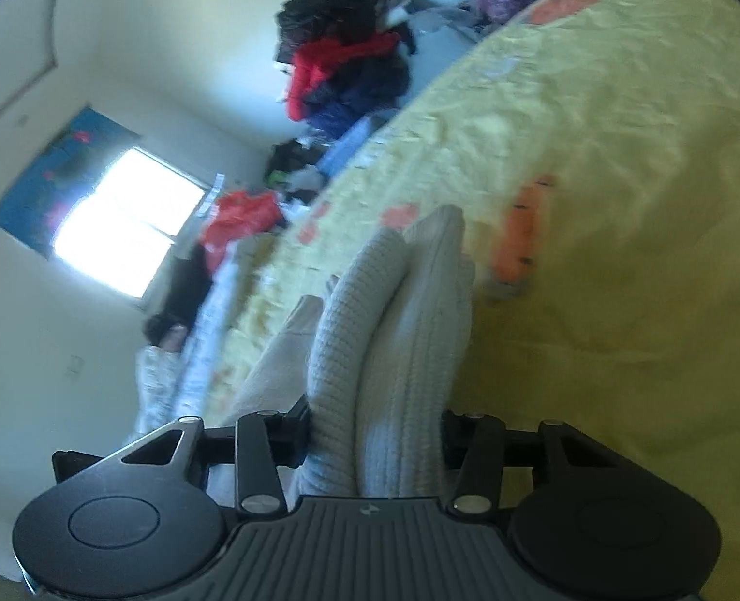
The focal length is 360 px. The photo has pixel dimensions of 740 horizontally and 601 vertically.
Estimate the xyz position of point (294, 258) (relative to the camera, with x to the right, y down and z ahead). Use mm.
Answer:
(-138, -77, 655)

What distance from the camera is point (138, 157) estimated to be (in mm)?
2228

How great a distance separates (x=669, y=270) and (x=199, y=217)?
2.592 metres

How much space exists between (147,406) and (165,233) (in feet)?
5.842

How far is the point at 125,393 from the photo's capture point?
1.792 m

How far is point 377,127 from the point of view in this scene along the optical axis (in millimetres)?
787

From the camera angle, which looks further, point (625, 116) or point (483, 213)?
point (483, 213)

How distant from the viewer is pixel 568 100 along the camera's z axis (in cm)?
23.1

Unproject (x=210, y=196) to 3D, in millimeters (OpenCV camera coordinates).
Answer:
(-1195, -795, 2456)

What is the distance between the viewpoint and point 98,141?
2008 mm

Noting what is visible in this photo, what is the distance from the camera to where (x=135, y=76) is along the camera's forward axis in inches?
85.09

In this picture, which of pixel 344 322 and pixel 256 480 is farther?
pixel 344 322

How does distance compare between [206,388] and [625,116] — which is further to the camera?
[206,388]

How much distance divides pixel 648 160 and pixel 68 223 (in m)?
2.800

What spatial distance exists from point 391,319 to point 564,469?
0.081 m

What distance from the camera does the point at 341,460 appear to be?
0.346 ft

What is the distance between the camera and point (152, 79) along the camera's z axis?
2203 mm
